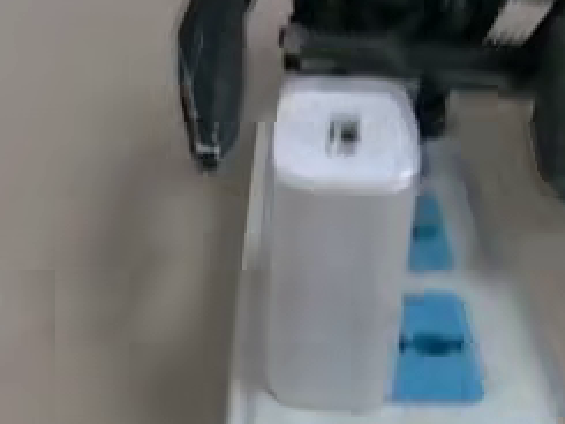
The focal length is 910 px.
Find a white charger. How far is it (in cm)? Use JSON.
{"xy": [342, 240], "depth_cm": 14.8}
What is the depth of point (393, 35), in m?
0.246
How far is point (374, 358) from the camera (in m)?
0.160
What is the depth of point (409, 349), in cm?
18.0
